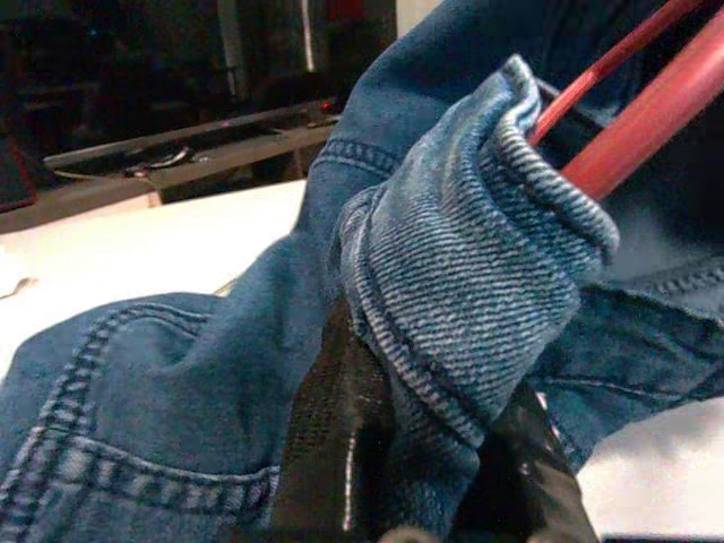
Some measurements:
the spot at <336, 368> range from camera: 6 centimetres
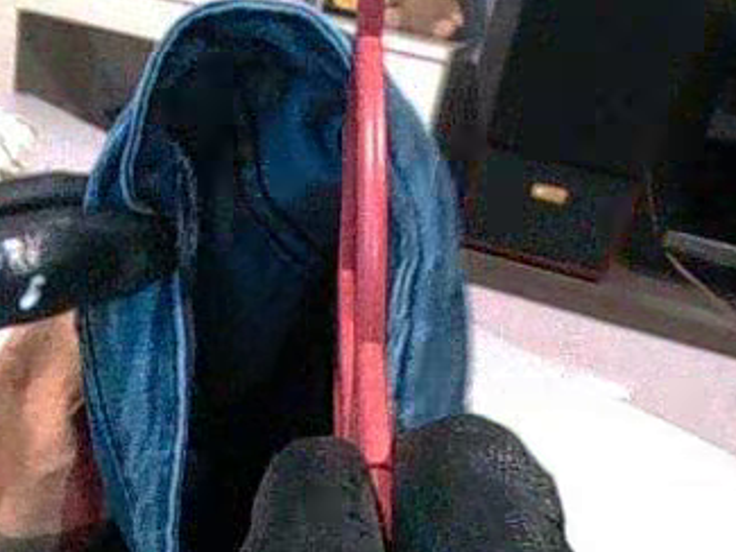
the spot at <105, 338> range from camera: 26 centimetres
